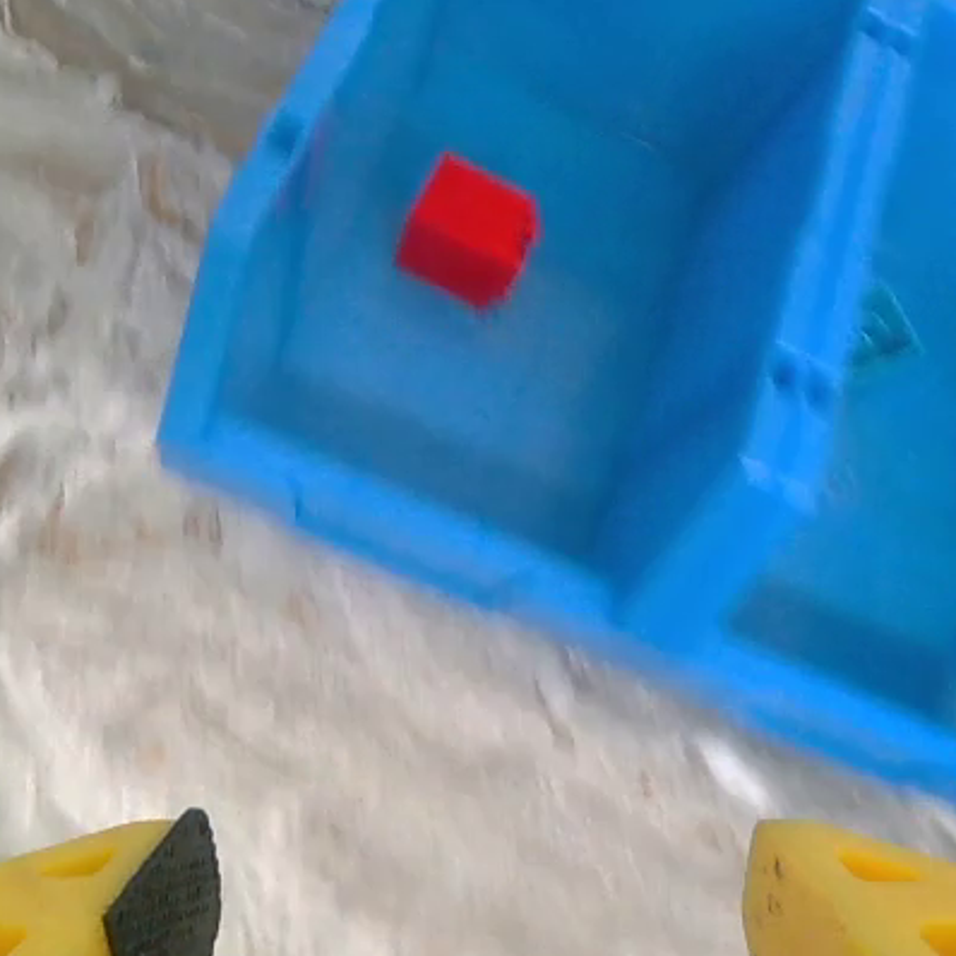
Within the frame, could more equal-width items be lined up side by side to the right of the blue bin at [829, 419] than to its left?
no
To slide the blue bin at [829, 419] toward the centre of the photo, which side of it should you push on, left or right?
right
